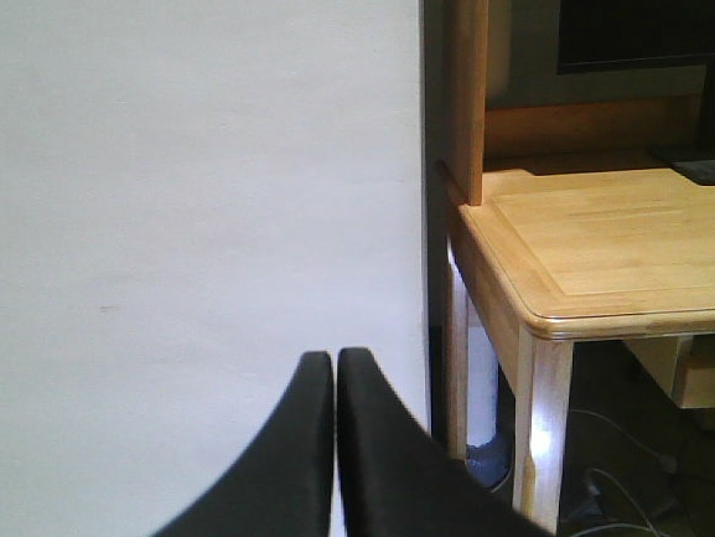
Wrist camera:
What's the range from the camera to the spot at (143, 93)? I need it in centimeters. I'd estimate 74 cm.
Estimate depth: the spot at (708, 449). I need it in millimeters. It's roughly 1388 mm from the lens.
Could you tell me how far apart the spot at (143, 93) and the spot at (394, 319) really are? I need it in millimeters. Looks like 448 mm.
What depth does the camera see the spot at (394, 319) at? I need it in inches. Approximately 35 in.
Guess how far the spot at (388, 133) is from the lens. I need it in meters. That's 0.77 m.
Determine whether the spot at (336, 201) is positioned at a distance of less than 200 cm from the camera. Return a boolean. true
